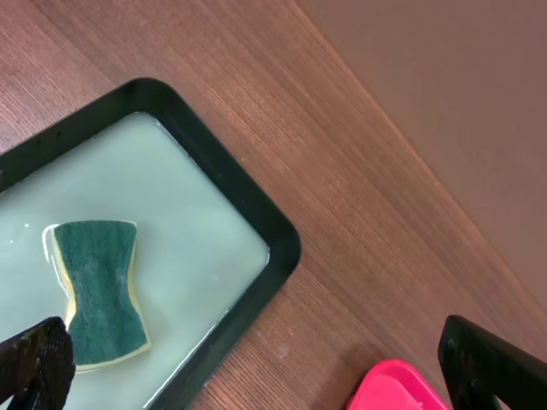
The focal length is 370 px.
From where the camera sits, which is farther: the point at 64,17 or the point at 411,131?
the point at 411,131

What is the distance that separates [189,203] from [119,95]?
0.10 m

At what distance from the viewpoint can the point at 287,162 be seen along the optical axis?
37.2cm

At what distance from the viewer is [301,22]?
1.472 feet

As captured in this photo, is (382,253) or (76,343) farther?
(382,253)

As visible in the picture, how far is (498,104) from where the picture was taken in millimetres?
390

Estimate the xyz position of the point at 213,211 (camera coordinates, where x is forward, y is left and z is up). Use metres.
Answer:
(0.309, 0.051, -0.005)

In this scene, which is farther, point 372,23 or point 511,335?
point 511,335

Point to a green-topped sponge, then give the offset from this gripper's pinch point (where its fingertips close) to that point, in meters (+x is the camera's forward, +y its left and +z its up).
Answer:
[100, 293], offset (0.128, 0.101, -0.021)

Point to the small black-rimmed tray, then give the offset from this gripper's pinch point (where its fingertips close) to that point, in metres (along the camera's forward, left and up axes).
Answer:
(231,195), offset (0.217, 0.030, 0.042)

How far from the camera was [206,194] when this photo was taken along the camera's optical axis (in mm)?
311

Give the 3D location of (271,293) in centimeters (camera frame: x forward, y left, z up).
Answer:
(27.8, 0.2, -6.6)

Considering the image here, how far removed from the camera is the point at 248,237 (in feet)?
1.04

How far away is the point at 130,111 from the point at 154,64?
0.204 ft

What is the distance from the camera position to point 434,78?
0.41 meters

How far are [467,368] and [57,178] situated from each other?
0.27 metres

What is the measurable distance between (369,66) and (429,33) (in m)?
0.08

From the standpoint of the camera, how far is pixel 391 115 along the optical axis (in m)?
0.47

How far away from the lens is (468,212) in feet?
1.61
